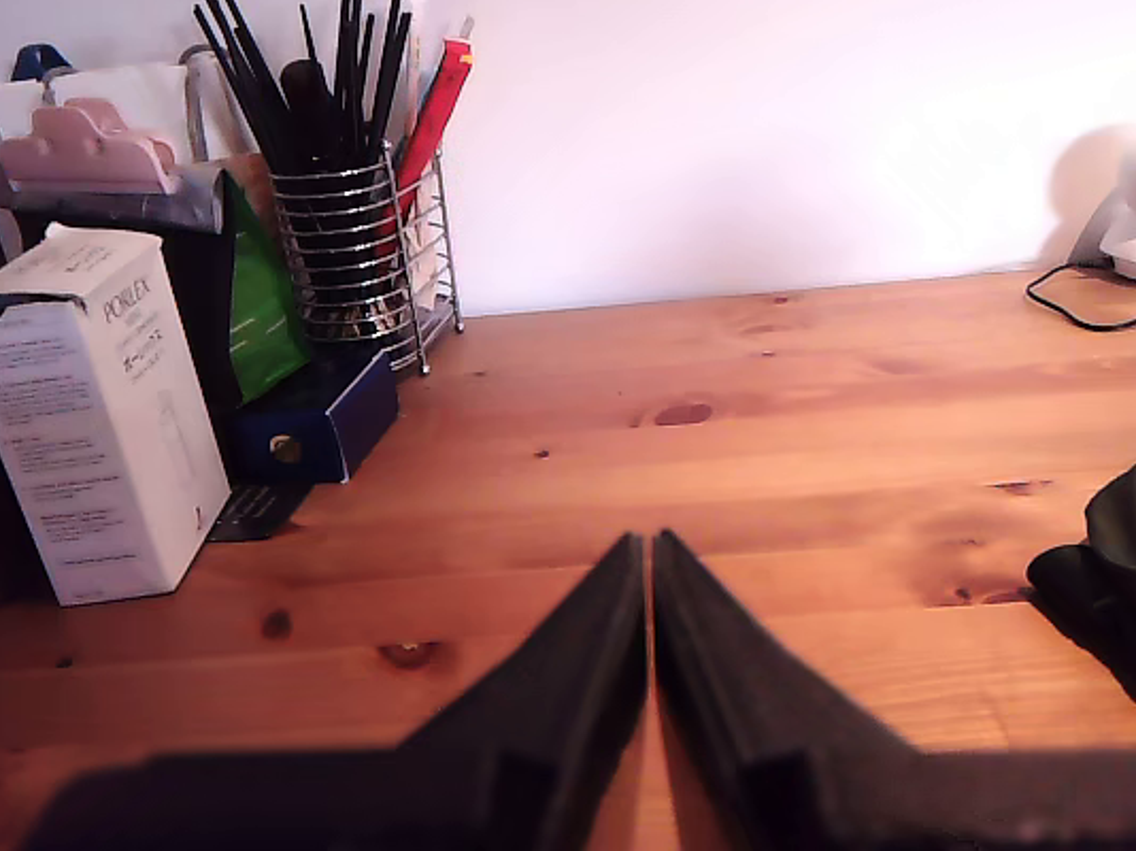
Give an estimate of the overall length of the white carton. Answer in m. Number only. 0.169
